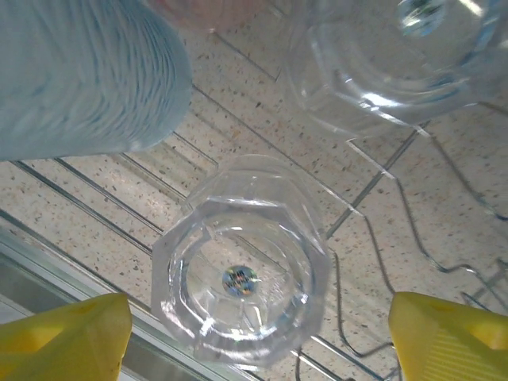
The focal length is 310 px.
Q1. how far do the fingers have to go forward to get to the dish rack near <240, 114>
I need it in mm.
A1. The forward offset of the dish rack near <240, 114> from the gripper's fingertips along the tool axis is 143 mm.

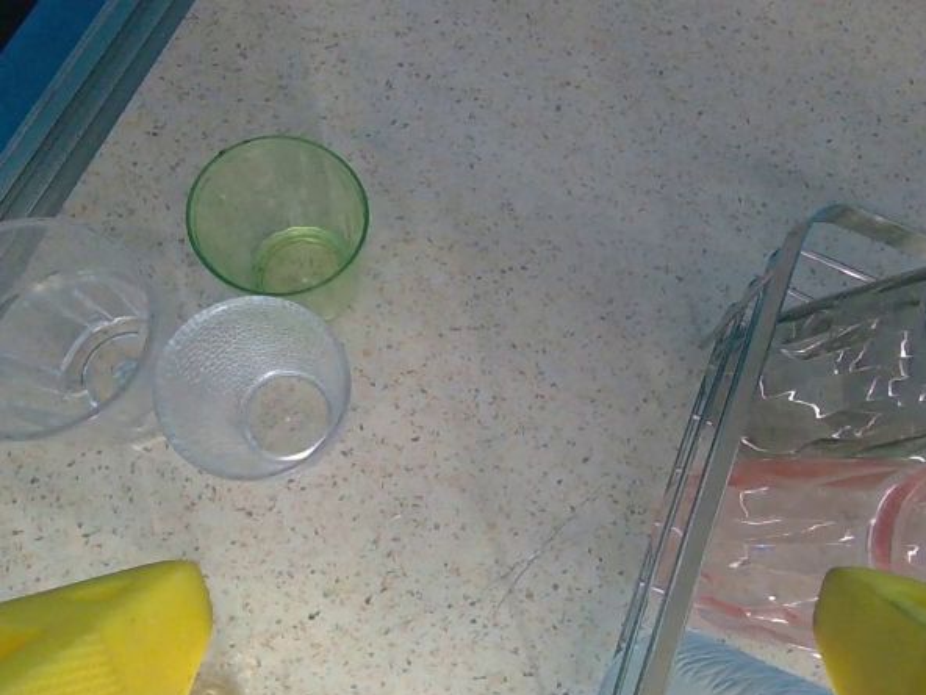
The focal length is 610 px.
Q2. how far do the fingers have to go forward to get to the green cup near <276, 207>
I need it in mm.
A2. The forward offset of the green cup near <276, 207> from the gripper's fingertips along the tool axis is 246 mm.

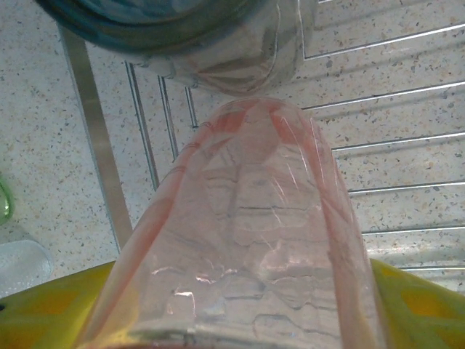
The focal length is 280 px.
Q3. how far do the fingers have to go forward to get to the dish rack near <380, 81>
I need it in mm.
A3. The forward offset of the dish rack near <380, 81> from the gripper's fingertips along the tool axis is 135 mm.

